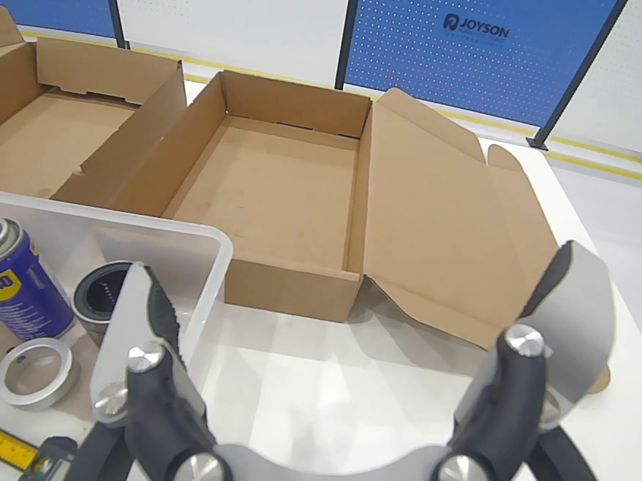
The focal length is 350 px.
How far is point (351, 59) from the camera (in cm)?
223.8
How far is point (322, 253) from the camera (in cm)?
36.5
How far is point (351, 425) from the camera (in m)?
0.26
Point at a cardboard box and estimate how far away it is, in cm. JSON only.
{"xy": [325, 188], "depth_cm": 43.5}
